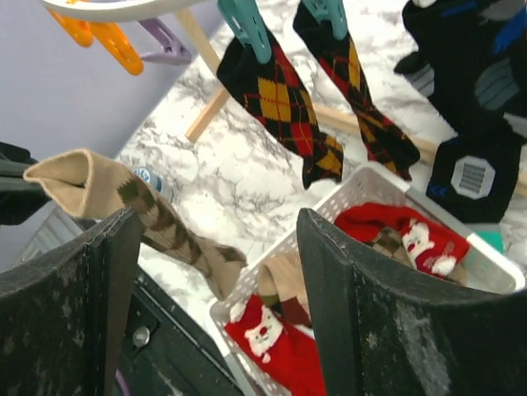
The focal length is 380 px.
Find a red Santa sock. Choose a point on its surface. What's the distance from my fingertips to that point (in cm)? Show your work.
Where the fingertips would meet: at (216, 218), depth: about 14.9 cm
Red Santa sock: at (434, 248), depth: about 41.1 cm
Ahead = object depth - fingertip depth = 41.1 - 14.9 = 26.2 cm
Right of the fingertips: about 23.2 cm
Down from the fingertips: about 6.8 cm
Total distance = sqrt(ahead^2 + right^2 + down^2) = sqrt(26.2^2 + 23.2^2 + 6.8^2) = 35.6 cm
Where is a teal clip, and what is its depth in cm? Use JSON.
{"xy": [240, 11], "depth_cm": 25.6}
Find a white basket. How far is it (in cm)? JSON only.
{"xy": [492, 274], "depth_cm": 38.5}
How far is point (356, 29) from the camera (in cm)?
69.8
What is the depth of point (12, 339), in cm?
6.4
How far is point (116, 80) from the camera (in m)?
0.80
